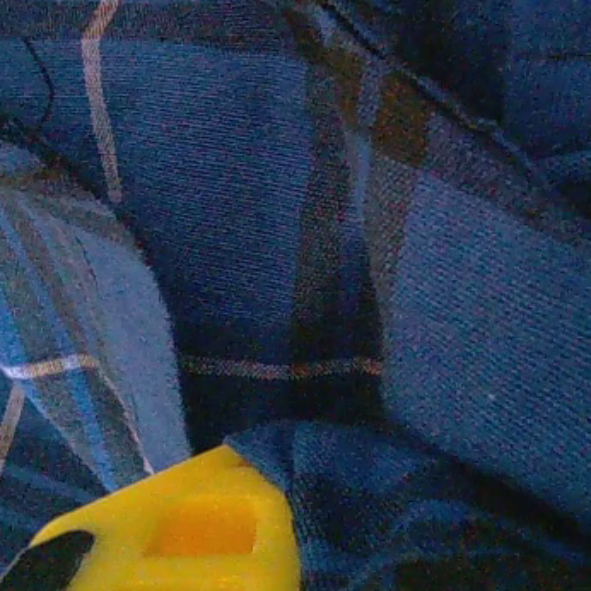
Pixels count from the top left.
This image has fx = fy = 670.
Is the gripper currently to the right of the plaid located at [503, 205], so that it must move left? No.
